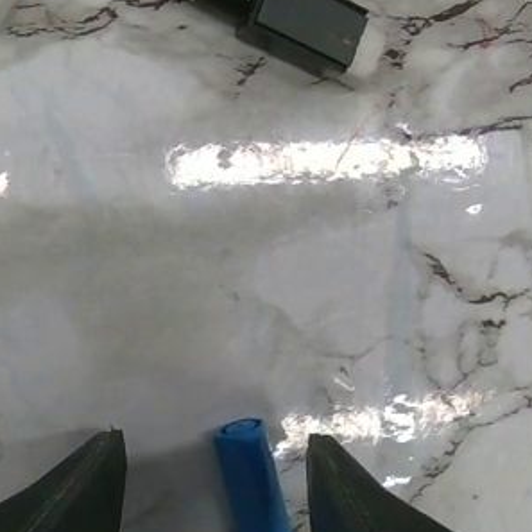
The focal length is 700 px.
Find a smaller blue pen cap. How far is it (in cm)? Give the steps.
Location: (262, 525)
Edges: (227, 497), (280, 484)
Size in pixels = √((280 - 227)² + (497 - 484)²) = 55 px
Actual size ≈ 1.2 cm
Distance from the camera = focal length · actual size / size in pixels = 700 · 1.2 / 55 = 15.3 cm
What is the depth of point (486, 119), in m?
0.166
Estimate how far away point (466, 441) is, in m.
0.179
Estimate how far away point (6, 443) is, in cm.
14.6
